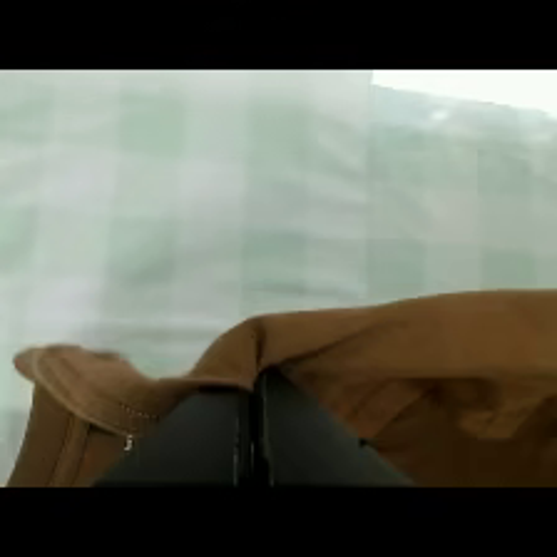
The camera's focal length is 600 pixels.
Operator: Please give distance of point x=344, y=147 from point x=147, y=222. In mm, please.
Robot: About 131 mm.
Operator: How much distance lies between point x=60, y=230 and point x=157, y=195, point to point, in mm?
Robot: About 58 mm.
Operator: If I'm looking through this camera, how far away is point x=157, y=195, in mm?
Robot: About 347 mm.
